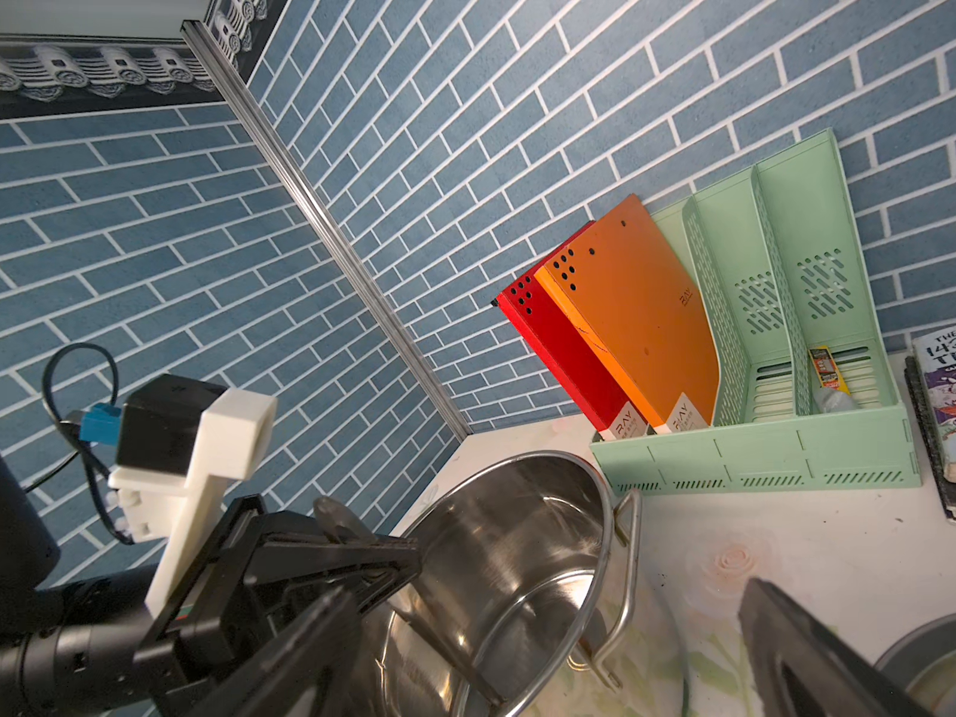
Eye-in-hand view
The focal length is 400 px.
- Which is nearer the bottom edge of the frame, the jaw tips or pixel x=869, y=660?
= pixel x=869, y=660
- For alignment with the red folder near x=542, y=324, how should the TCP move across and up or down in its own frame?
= 0.1 centimeters to the right, 8.0 centimeters down
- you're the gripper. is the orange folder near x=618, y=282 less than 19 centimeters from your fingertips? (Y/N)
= N
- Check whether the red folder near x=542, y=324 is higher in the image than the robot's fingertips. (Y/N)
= Y
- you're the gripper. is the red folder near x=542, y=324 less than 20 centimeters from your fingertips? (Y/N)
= N
